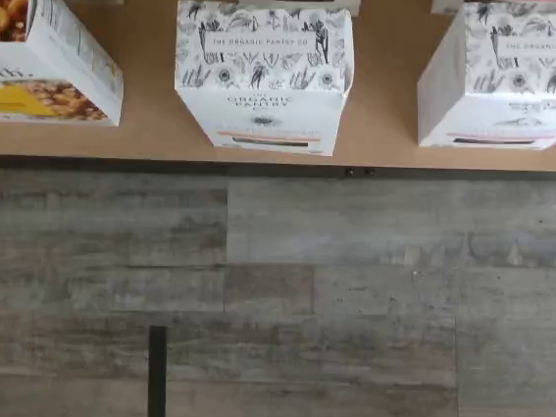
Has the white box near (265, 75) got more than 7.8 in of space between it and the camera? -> Yes.
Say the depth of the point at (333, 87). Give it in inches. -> It's 16.0 in away.
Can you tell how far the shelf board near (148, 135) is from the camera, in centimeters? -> Its depth is about 59.7 cm.
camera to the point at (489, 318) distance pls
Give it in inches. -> Somewhere near 24.6 in.
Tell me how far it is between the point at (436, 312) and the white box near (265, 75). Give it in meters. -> I get 0.349 m.
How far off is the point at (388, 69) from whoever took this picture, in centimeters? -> Around 59.5 cm.
